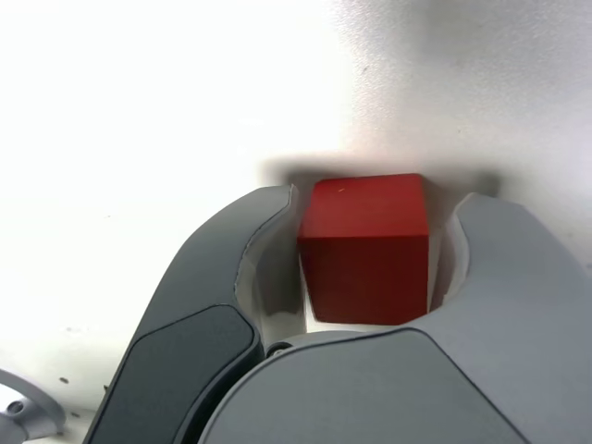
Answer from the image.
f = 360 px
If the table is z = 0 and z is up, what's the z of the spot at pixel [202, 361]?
Its height is 9.5 centimeters.
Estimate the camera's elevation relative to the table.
The camera is at 12.9 centimeters.
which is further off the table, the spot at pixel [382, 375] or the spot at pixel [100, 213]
It's the spot at pixel [382, 375].
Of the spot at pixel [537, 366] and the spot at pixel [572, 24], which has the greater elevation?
The spot at pixel [537, 366] is higher.
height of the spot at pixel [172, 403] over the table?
It's 10.3 centimeters up.
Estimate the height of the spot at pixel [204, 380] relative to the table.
Its height is 9.8 centimeters.
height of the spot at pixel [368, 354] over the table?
Its height is 9.2 centimeters.
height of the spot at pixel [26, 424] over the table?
Its height is 2.1 centimeters.
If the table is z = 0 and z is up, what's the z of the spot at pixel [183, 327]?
It's 8.8 centimeters up.
